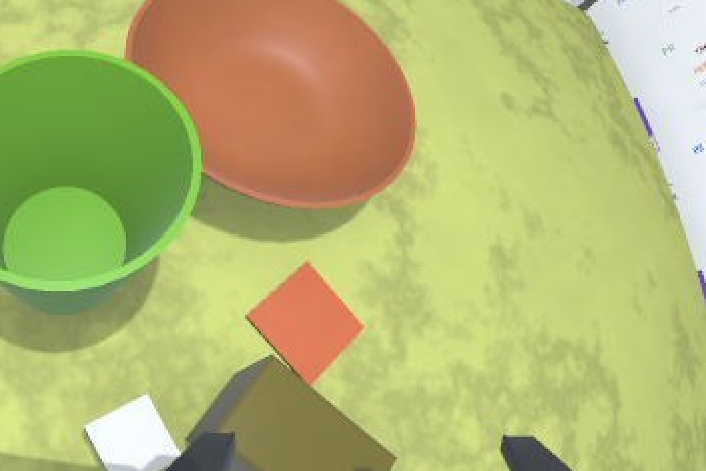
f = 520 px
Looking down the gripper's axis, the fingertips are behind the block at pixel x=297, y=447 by 0.053 m.
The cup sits 0.177 m from the gripper's fingertips.
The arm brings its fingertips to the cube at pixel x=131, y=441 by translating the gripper 0.084 m left, 0.032 m down and 0.046 m forward.
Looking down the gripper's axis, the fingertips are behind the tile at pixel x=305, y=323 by 0.131 m.
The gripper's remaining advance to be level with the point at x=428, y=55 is 0.302 m.
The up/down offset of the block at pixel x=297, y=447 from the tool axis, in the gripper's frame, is 0.035 m down.
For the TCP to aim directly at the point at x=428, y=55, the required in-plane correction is 0.063 m right and 0.150 m up.
